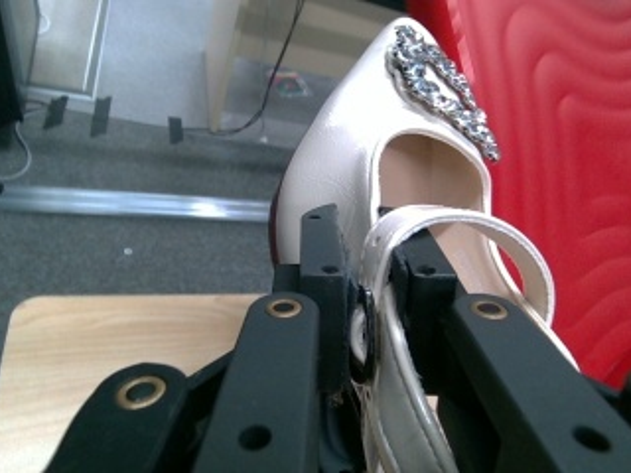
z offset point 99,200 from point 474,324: 123 centimeters
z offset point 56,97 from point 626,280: 120 centimeters
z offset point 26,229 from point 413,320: 107 centimeters
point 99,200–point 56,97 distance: 47 centimeters
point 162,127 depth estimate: 157 centimeters
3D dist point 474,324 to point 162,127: 167 centimeters
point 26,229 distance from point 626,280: 133 centimeters
